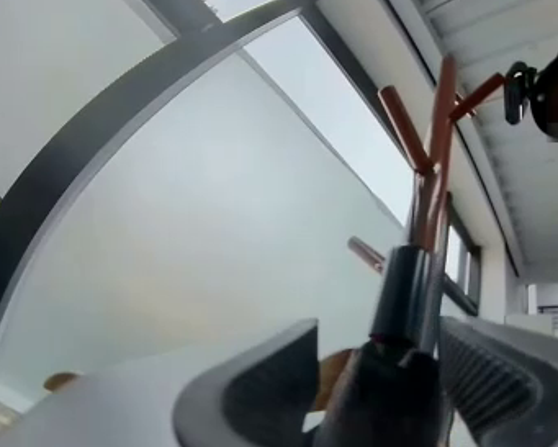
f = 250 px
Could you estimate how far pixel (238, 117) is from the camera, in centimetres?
85.4

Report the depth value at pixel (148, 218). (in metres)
0.694

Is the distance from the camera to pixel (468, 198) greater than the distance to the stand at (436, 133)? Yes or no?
Yes

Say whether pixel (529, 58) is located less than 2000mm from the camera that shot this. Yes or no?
Yes

